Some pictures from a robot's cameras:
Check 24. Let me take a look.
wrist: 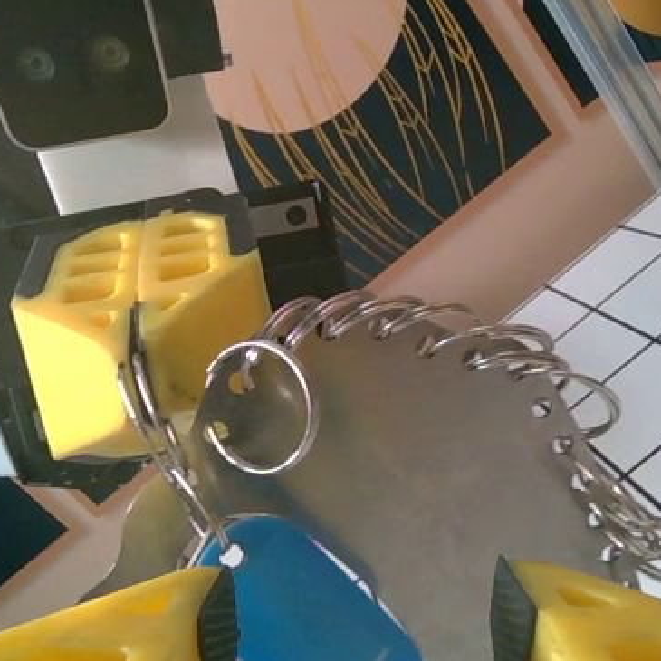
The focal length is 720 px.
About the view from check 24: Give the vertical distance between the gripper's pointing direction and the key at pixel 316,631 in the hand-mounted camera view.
Down: 34 mm.
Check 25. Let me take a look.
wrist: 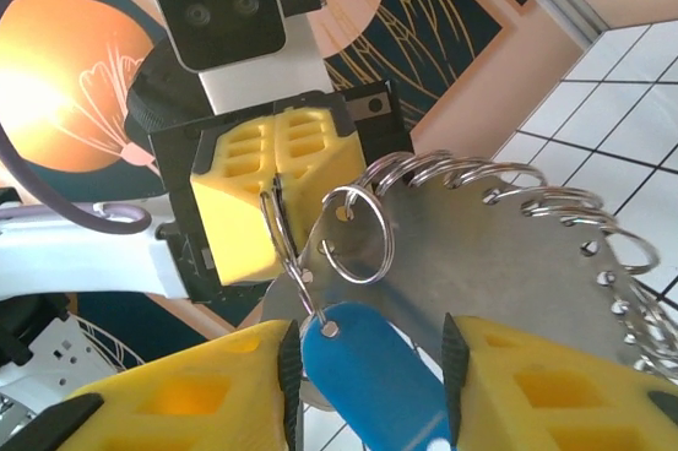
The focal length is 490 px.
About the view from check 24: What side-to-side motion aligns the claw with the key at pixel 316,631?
Left: 8 mm.
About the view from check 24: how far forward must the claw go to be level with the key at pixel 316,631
25 mm.
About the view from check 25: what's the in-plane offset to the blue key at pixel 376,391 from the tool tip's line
Right: 1 mm, down: 26 mm.
